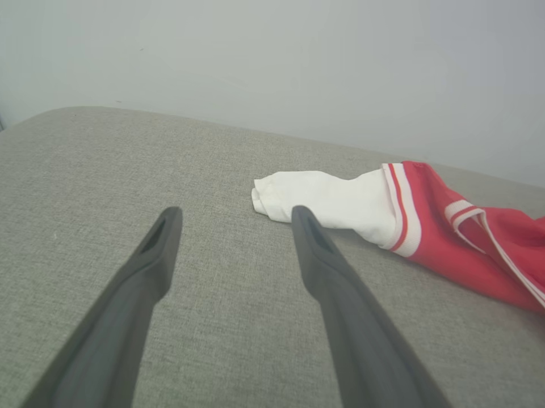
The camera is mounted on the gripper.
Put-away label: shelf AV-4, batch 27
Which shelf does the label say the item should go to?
The label says it should go to shelf AV-4.

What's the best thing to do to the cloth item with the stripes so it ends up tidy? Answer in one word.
Fold

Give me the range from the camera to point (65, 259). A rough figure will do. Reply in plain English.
Depth: 173 mm.

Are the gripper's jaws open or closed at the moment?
The gripper is open, with a clear gap between its two fingers.

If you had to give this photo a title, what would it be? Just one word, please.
Reach

